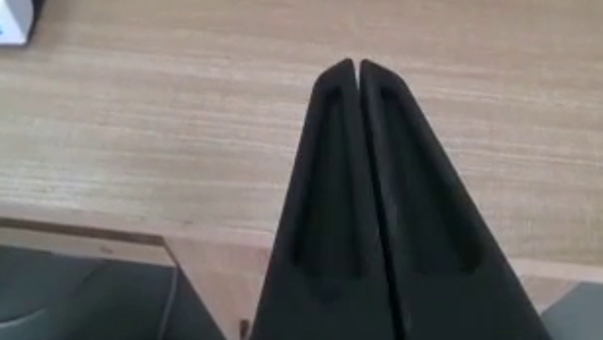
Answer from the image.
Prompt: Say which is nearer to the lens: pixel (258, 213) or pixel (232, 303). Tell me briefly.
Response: Comparing how far pixel (258, 213) and pixel (232, 303) are from the camera, the nearer is pixel (258, 213).

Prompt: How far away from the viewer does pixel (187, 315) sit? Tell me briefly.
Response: The distance from the camera to pixel (187, 315) is 42.4 inches.

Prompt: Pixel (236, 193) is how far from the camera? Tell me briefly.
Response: Looking through the camera, pixel (236, 193) is about 16.8 inches away.

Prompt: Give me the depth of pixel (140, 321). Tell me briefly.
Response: Pixel (140, 321) lies at roughly 42.2 inches from the camera.

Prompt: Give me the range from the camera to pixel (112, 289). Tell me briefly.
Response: The estimated depth of pixel (112, 289) from the camera is 43.2 inches.

